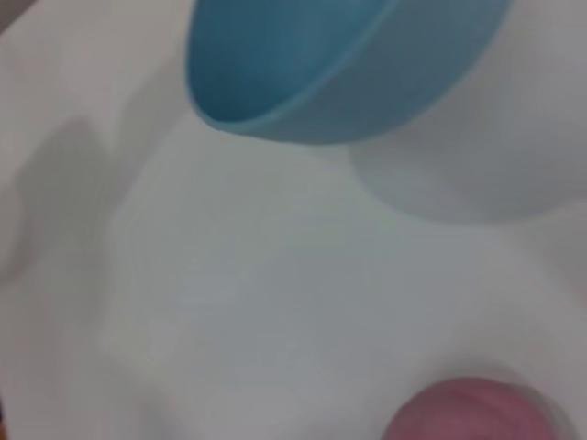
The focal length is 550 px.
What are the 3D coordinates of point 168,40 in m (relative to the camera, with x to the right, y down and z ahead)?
(-0.104, -0.143, 0.442)

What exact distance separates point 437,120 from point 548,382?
140 mm

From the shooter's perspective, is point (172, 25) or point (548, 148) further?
point (172, 25)

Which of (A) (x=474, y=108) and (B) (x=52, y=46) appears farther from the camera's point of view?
(B) (x=52, y=46)

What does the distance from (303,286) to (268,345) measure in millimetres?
33

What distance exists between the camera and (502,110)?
0.276 meters

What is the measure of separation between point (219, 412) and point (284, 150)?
149mm

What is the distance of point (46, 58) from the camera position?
0.518 meters

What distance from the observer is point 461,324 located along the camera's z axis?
0.234 meters

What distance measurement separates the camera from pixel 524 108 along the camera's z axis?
10.68 inches

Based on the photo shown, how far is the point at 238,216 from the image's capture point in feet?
1.044

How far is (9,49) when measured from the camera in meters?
0.563

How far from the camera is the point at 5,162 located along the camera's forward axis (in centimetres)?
46.4

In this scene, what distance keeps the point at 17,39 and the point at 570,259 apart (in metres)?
0.554

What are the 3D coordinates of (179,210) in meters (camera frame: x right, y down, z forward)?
(-0.074, -0.007, 0.343)

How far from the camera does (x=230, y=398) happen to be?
26.5 centimetres
